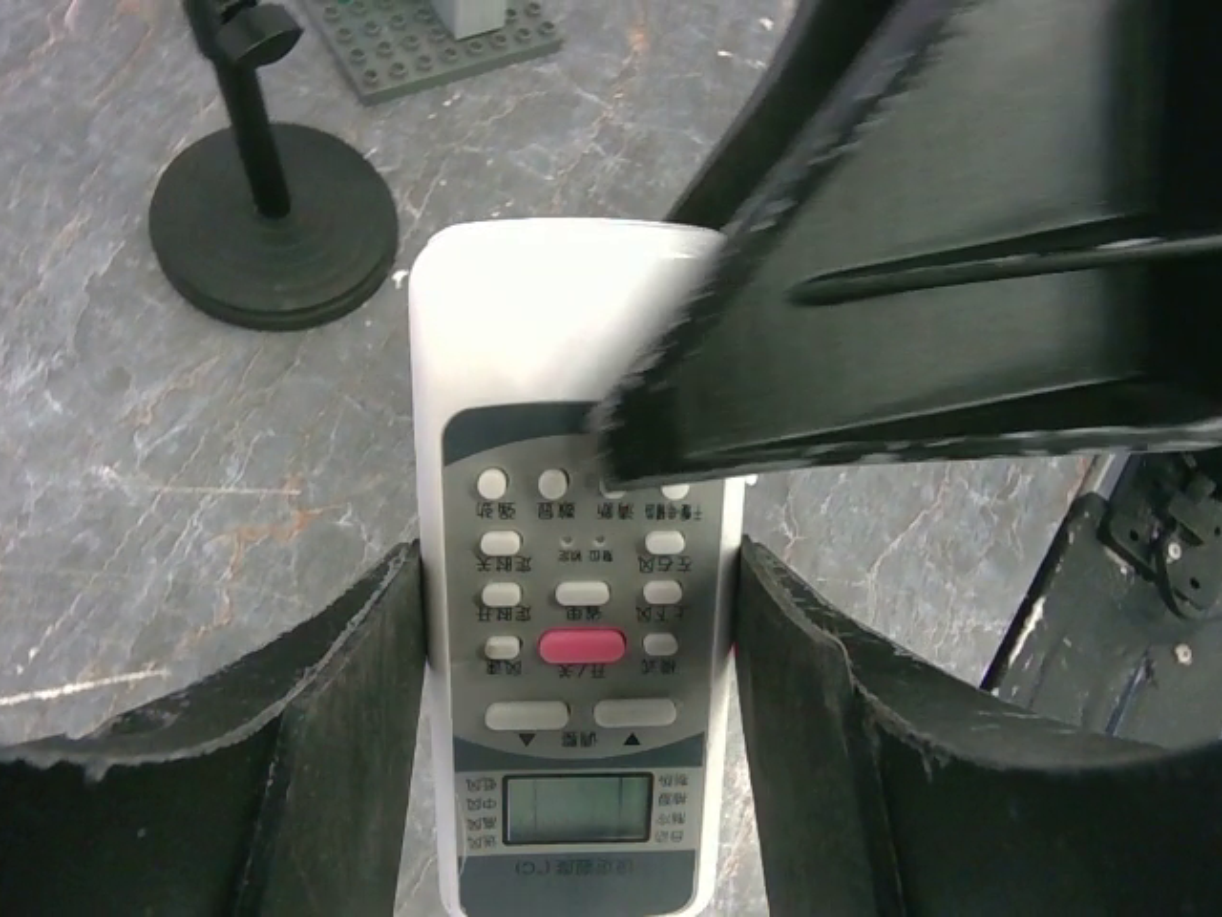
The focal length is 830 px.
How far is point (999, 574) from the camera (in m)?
0.426
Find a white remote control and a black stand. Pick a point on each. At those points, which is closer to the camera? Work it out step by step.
White remote control: at (579, 572), depth ≈ 13.4 cm
Black stand: at (270, 209), depth ≈ 38.3 cm
Depths: 13.4 < 38.3
Answer: white remote control
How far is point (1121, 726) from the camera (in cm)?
40.5
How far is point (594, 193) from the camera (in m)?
0.458
